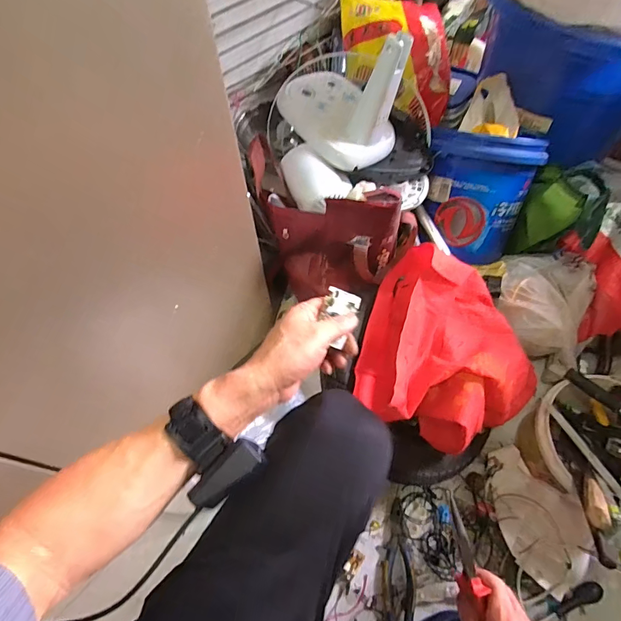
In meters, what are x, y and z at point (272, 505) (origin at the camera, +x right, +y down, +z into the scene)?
(-0.036, 0.186, 0.371)

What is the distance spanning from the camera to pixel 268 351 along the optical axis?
1.225ft

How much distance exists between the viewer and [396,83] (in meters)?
0.633

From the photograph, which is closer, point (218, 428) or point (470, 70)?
point (218, 428)

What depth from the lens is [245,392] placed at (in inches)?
14.16

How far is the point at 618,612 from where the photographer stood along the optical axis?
2.252 ft

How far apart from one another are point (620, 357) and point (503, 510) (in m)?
0.397

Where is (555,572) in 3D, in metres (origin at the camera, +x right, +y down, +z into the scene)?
(0.422, 0.452, 0.671)

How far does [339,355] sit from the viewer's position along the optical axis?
0.437 m

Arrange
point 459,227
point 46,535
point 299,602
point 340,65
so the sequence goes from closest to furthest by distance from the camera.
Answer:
point 46,535 < point 299,602 < point 459,227 < point 340,65

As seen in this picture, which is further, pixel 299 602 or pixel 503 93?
pixel 503 93

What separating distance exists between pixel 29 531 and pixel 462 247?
0.839 metres

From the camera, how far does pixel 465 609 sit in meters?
0.408

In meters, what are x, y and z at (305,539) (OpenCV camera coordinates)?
(-0.005, 0.211, 0.359)

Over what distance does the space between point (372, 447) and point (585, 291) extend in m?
0.701

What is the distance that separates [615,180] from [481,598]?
4.221ft

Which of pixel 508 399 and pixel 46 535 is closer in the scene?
pixel 46 535

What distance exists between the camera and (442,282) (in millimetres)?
666

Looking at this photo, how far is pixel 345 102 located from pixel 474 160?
0.286 metres

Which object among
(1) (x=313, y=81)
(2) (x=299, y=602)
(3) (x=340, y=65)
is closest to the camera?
(2) (x=299, y=602)

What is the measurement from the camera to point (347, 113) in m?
0.746

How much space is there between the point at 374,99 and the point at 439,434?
56.7 centimetres

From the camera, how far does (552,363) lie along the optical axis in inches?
33.35
